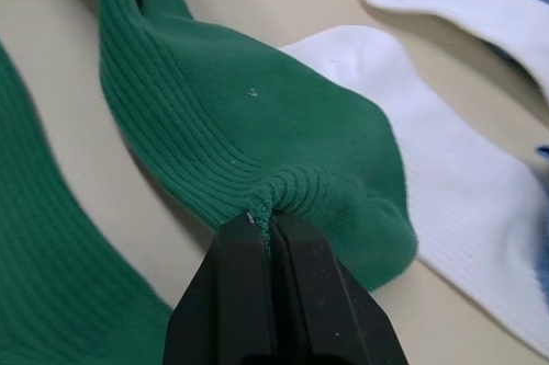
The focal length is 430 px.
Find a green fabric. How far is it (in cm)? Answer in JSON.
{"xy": [237, 127], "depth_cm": 15.3}
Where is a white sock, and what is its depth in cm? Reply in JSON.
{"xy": [479, 204], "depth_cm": 17.9}
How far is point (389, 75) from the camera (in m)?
0.194
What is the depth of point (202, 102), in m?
0.154
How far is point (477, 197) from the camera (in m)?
0.180
